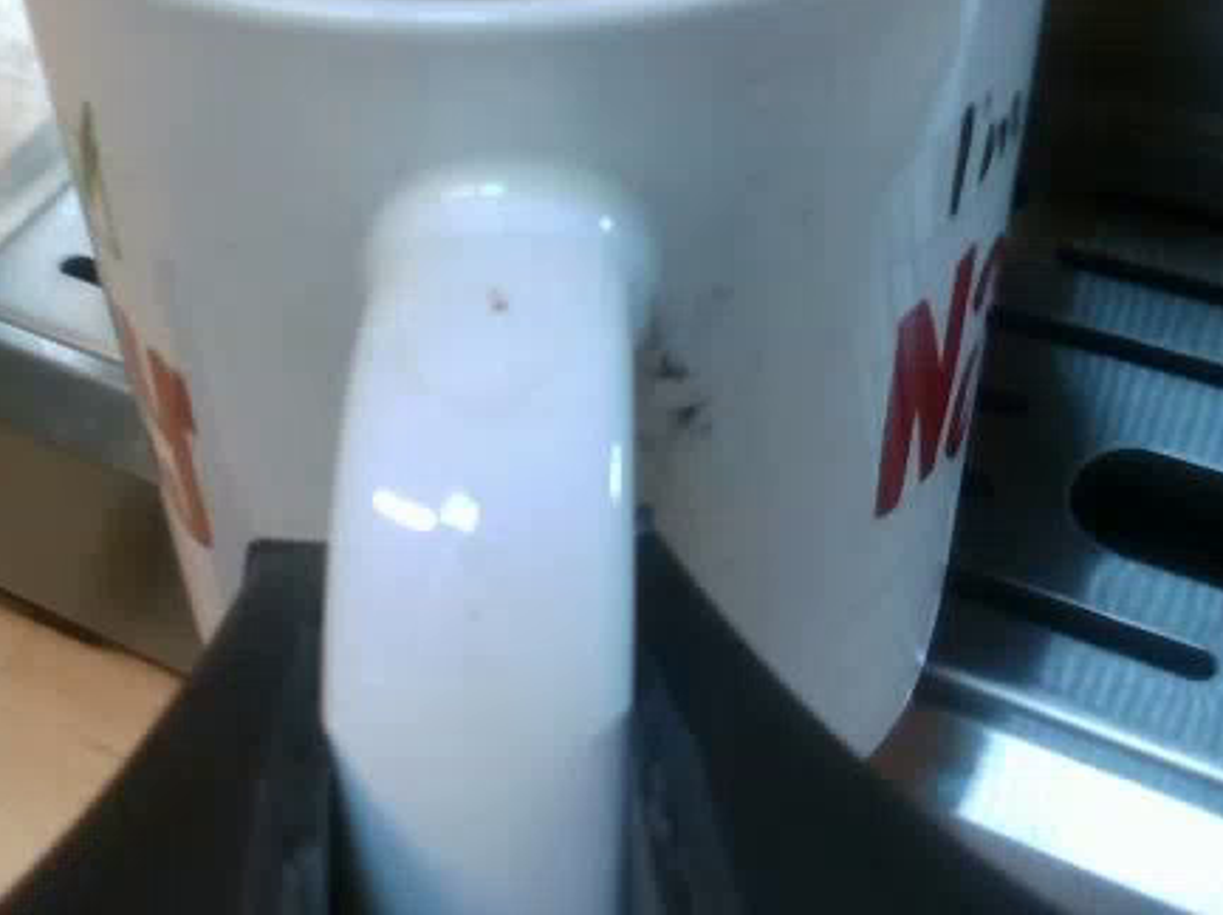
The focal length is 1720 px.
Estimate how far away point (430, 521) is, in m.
0.091
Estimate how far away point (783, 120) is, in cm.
11.7
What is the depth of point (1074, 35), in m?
0.269
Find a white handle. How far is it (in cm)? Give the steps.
Position in the image: (478, 605)
Edge pixels: (333, 533), (632, 550)
Size in the image = √((632 - 333)² + (550 - 533)²) = 299 px
Real size ≈ 1.6 cm
Distance = focal length × real size / size in the image = 1720 × 1.6 / 299 = 9.2 cm
